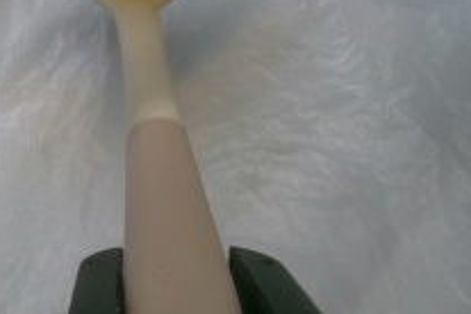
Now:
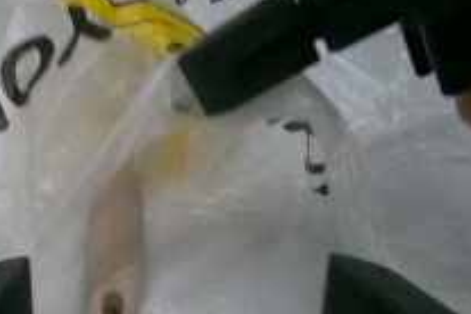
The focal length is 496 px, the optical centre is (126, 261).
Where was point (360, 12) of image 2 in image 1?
out of view
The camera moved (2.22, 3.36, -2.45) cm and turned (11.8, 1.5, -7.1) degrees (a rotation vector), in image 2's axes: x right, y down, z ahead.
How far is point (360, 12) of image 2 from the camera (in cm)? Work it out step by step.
In image 1: out of view, so can't triangulate
Depth ≈ 13.5 cm
